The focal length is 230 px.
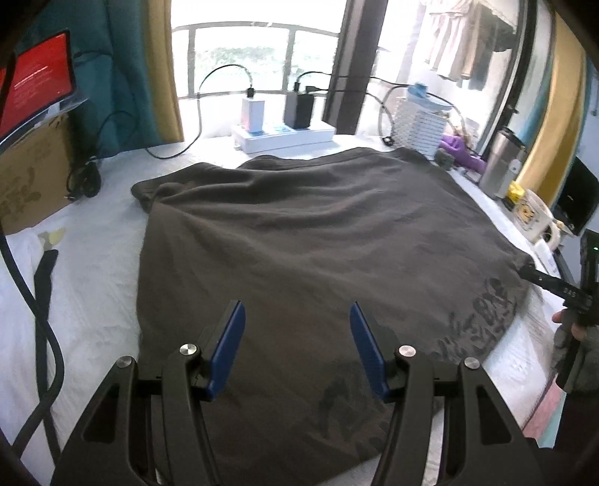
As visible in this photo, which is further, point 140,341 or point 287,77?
point 287,77

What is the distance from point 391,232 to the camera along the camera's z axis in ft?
0.81

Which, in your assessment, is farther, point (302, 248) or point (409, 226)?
point (409, 226)

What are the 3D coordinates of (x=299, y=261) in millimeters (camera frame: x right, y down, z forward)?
(2, 12, 199)

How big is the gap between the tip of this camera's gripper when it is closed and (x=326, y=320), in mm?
43

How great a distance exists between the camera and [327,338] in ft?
0.50

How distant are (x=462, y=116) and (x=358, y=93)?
0.29 metres

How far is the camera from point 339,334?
15.6 centimetres

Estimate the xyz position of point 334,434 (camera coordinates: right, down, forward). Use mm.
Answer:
(24, 117, 107)

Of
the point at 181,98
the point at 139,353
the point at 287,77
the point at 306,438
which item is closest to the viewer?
the point at 306,438

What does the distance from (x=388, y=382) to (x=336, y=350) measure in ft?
0.29

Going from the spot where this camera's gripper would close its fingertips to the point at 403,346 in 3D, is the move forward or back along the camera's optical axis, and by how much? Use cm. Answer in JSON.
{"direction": "back", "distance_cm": 5.6}

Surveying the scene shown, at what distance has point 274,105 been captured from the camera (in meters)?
1.56

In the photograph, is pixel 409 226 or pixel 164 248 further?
pixel 409 226

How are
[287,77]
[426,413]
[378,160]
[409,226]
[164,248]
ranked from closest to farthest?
[426,413]
[164,248]
[409,226]
[378,160]
[287,77]

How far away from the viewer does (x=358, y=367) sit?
5.50 inches

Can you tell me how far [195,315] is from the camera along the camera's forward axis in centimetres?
14.9

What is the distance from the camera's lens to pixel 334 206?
261 millimetres

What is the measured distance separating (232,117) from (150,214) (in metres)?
1.64

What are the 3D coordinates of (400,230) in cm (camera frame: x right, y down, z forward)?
(12.3, -2.0, 25.2)

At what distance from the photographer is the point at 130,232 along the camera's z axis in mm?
200

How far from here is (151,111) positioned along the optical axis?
0.899ft

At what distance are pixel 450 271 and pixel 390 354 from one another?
204 millimetres

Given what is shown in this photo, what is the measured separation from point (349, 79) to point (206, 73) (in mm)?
1566

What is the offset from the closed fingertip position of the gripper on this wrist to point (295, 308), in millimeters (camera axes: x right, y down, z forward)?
(0, 11, 35)

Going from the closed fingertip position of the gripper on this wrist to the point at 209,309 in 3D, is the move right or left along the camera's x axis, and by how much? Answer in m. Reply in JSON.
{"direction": "left", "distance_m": 0.062}

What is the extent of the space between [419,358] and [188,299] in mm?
153
